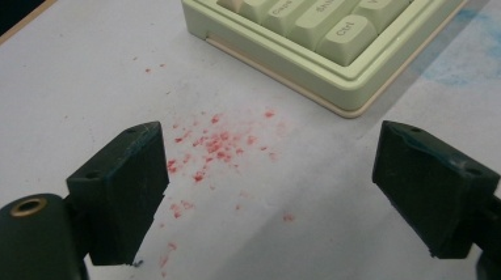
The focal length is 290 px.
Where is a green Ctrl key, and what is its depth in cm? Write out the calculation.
Pixel: (353, 34)
Edge pixels: (329, 58), (367, 20)
Span in pixels = sqrt((367 - 329)**2 + (58 - 20)**2) = 54 px
True span ~ 2.2 cm
Distance from the camera = focal length * true span / span in pixels = 290 * 2.2 / 54 = 11.8 cm
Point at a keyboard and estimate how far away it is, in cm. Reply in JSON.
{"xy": [333, 47], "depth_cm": 12.5}
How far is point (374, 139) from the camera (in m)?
0.129
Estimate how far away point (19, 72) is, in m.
0.273
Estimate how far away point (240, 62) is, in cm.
18.1
